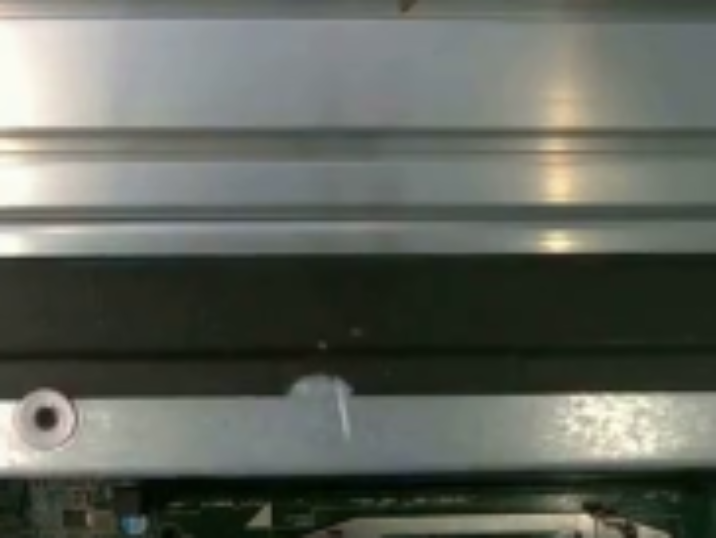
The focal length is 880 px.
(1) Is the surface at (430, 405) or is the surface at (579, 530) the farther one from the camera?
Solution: The surface at (579, 530)
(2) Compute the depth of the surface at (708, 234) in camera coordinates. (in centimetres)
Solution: 27.2cm
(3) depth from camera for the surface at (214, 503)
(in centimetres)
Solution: 22.3cm
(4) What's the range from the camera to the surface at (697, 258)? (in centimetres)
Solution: 8.0cm
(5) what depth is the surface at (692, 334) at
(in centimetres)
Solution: 7.9cm
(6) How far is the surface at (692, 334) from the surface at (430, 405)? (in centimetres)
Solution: 2.3cm
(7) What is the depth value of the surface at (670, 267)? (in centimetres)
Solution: 7.9cm
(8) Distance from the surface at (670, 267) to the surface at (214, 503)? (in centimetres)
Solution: 16.9cm
